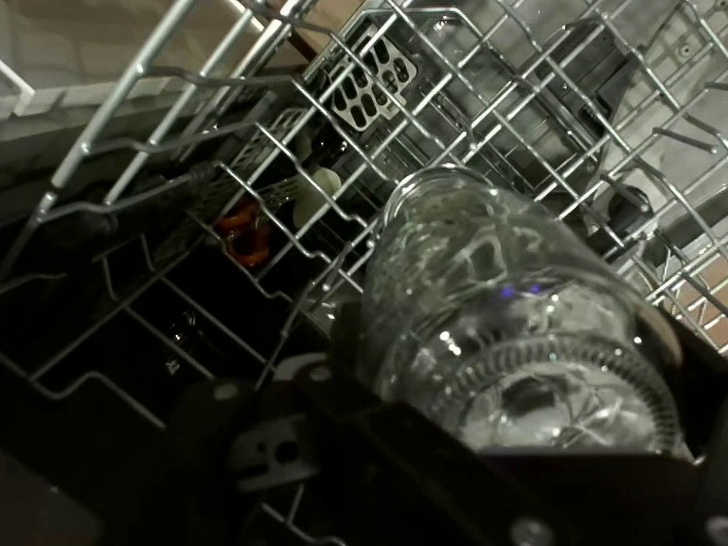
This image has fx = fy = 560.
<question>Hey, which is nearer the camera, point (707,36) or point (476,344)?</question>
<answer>That would be point (476,344).</answer>
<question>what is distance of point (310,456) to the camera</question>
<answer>The depth is 11.7 centimeters.</answer>
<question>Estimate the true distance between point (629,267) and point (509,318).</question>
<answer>34.8 centimeters or so.</answer>
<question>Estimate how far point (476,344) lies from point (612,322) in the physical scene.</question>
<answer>Straight line: 3.2 centimeters.</answer>
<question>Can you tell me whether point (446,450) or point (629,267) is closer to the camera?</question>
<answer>Looks like point (446,450).</answer>
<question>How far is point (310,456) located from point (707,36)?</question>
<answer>~38.5 centimeters</answer>
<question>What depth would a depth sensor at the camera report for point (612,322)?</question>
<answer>12.4 centimeters, roughly.</answer>
